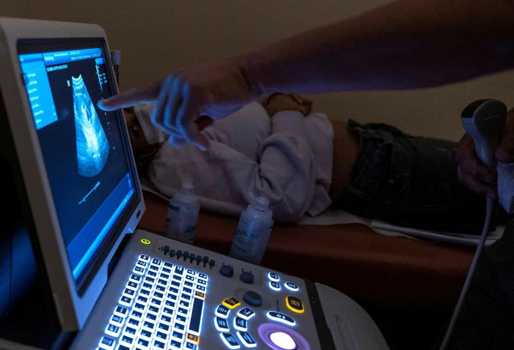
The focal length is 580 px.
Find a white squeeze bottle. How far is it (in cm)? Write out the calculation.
Position in the image: (252, 231)
Edges: (244, 260), (264, 196)
Apparent size = √((264 - 244)² + (260 - 196)²) = 67 px
True size ≈ 16.5 cm
Distance from the camera = focal length × true size / apparent size = 580 × 16.5 / 67 = 142.8 cm
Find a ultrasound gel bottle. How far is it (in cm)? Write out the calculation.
Position in the image: (183, 213)
Edges: (179, 240), (188, 176)
Apparent size = √((188 - 179)² + (240 - 176)²) = 65 px
True size ≈ 16.0 cm
Distance from the camera = focal length × true size / apparent size = 580 × 16.0 / 65 = 142.8 cm
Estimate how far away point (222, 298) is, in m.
1.159
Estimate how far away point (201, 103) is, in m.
1.002
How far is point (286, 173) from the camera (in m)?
1.884
